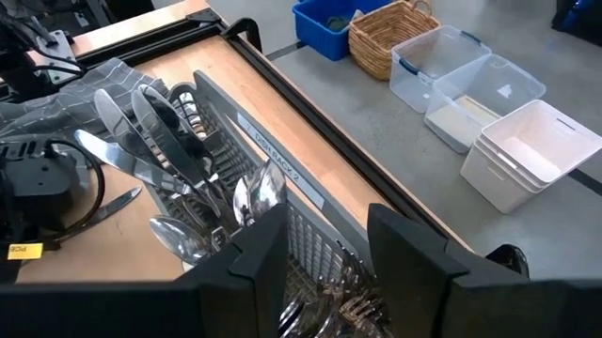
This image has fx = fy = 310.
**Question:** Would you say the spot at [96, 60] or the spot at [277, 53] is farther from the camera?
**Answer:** The spot at [277, 53]

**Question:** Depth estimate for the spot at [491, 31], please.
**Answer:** 2172 millimetres

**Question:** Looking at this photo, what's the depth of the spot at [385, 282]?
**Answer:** 89 millimetres

